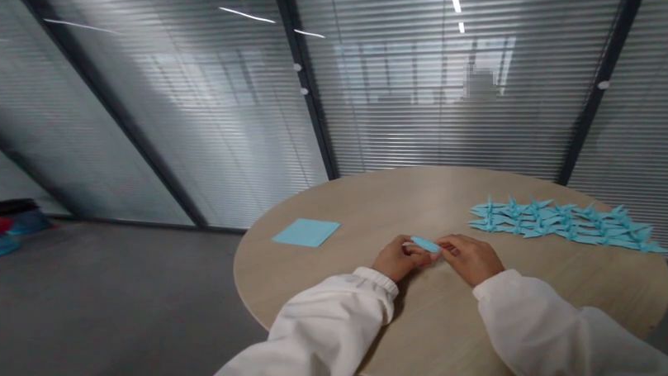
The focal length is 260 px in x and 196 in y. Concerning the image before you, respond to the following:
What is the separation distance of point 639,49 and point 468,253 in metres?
1.076

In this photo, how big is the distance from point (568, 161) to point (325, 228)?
103.1 cm

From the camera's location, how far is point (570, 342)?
7.16 inches

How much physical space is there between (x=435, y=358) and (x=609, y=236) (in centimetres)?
44.6

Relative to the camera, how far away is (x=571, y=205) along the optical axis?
0.486 m

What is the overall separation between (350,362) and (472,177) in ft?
2.169

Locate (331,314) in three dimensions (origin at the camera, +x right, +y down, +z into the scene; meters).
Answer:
(-0.004, 0.187, 0.290)

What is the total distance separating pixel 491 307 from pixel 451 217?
12.32 inches

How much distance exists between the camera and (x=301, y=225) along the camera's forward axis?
0.623 m

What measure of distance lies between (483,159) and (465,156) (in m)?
0.091

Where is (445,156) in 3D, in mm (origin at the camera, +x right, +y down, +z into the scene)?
(493, -199, 1137)

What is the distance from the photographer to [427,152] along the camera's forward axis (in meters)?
1.160

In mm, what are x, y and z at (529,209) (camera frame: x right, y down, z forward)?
(445, 58, 514)

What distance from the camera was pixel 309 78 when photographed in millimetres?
1209

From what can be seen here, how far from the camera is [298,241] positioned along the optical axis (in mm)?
571

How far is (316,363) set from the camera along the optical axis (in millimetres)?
250

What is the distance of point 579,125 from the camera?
32.29 inches

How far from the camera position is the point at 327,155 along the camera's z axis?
1.377 metres
